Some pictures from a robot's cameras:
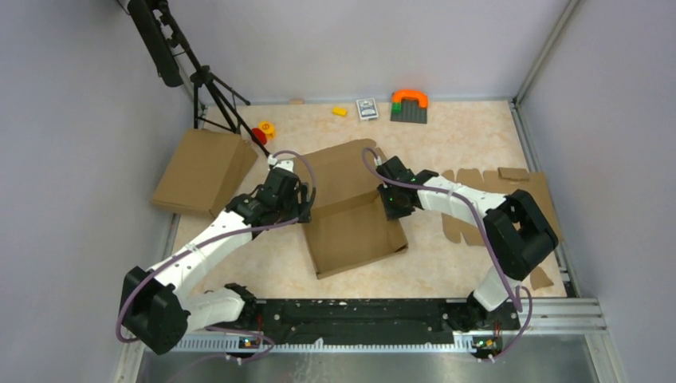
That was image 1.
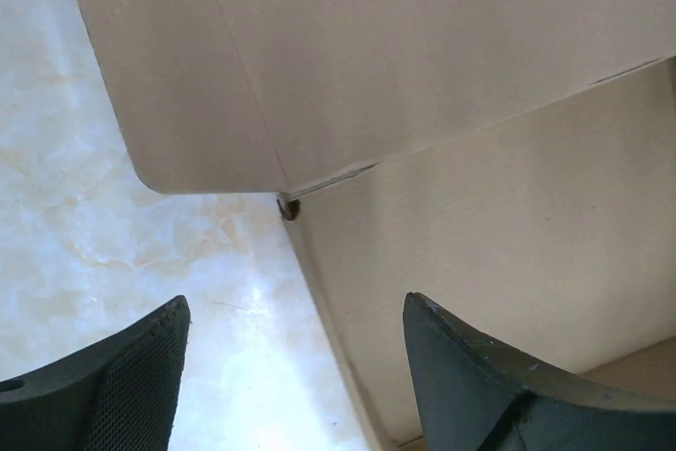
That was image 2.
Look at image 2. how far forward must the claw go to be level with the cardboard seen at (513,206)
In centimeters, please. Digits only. 10.2
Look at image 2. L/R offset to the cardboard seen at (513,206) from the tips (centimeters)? right by 12.5
